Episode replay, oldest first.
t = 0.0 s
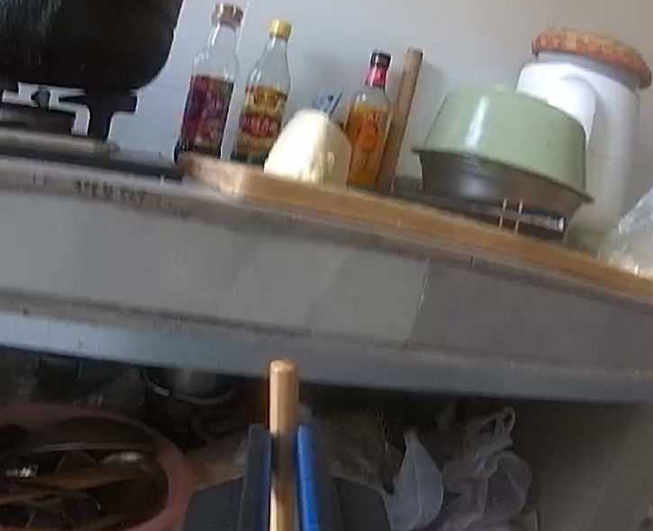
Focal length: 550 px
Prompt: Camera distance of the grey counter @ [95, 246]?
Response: 27.6 cm.

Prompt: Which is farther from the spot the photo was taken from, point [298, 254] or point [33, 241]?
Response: Point [298, 254].

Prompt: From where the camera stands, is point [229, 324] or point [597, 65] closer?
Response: Point [229, 324].

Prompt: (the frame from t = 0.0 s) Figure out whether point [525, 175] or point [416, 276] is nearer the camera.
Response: Point [416, 276].

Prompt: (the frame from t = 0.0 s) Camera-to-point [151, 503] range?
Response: 54.2 cm.

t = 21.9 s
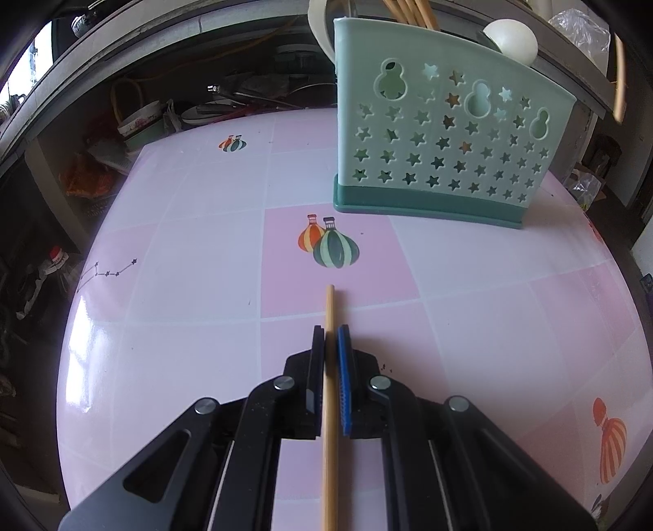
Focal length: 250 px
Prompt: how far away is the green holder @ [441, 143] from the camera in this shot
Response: 14.0 cm.

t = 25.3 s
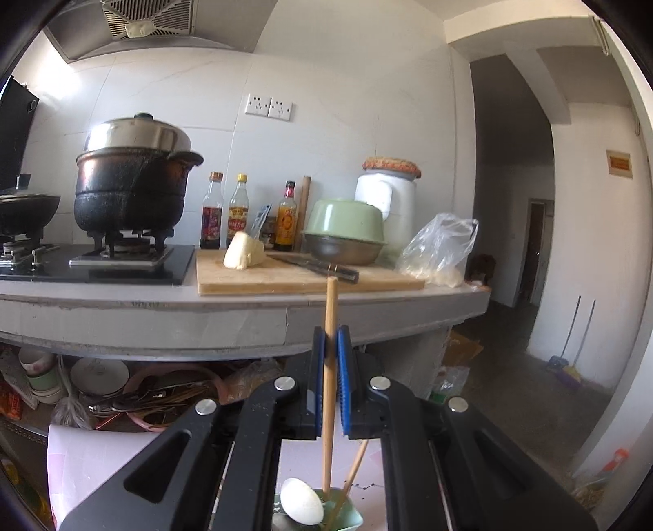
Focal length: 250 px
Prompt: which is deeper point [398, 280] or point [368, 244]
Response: Point [368, 244].

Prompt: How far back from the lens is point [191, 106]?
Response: 63.6 cm.

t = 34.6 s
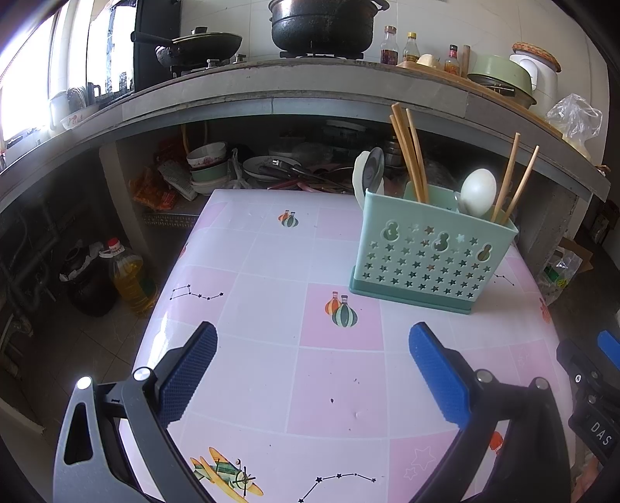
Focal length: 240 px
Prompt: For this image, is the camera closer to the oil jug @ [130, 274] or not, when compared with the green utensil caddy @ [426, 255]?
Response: No.

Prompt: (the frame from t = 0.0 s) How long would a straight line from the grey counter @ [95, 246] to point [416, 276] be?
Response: 19.2 cm.

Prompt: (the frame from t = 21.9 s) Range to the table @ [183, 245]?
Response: 17.4 cm.

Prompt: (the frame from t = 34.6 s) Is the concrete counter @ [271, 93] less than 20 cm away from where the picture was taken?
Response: No.

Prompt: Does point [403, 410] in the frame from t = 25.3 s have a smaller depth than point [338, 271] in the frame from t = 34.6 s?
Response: Yes.

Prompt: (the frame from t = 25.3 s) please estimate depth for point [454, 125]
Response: 119.8 cm.

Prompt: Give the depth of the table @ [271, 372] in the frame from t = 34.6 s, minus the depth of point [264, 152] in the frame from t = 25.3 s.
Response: -57.0 cm.

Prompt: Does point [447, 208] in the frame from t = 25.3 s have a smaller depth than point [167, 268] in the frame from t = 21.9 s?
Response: No.

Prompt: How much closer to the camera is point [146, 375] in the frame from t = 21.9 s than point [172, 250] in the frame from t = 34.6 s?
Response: 77.4 cm.

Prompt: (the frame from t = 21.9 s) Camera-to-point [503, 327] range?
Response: 13.1 cm.

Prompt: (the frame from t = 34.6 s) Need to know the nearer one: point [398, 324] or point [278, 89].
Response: Point [398, 324].

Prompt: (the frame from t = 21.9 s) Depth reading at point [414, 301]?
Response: 14.5 cm.

